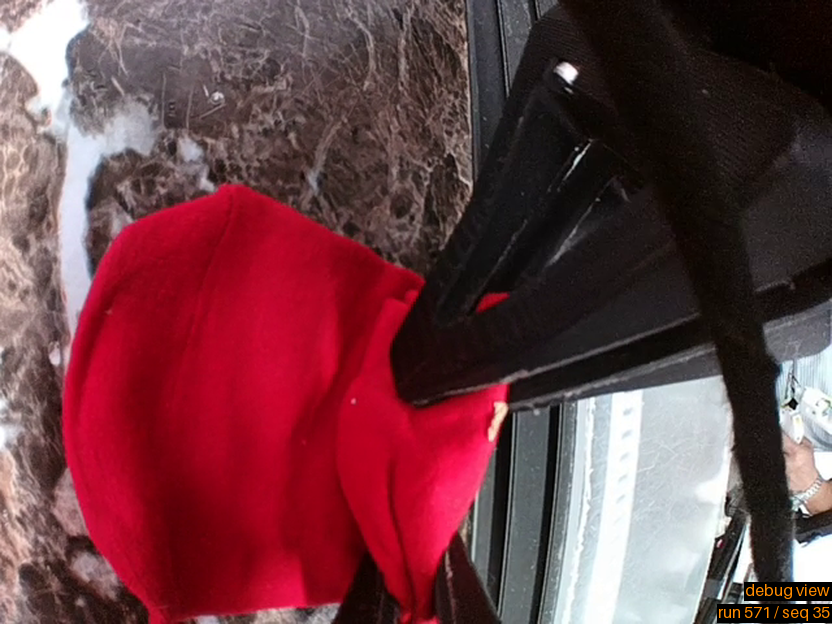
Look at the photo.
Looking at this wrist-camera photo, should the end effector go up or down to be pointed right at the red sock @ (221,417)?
up

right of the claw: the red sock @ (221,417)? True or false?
False.

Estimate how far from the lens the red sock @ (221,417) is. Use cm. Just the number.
7.2

